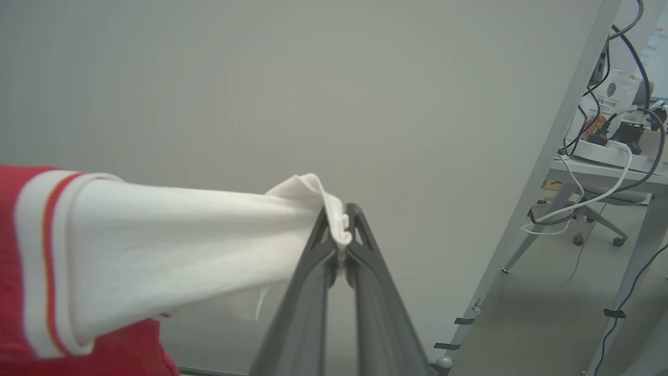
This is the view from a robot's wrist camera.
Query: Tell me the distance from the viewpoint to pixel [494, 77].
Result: The camera is 36.1 centimeters from pixel [494, 77].
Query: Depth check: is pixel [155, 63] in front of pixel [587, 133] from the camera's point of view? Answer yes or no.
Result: Yes
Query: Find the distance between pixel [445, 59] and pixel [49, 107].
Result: Just about 57.4 centimeters.
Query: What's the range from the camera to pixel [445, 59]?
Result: Pixel [445, 59] sits about 35.1 centimeters away.
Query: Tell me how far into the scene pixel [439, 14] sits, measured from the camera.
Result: About 33.1 centimeters from the camera.
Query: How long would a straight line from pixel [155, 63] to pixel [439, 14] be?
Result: roughly 38.2 centimeters
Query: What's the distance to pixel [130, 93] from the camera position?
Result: Close to 35.4 centimeters.
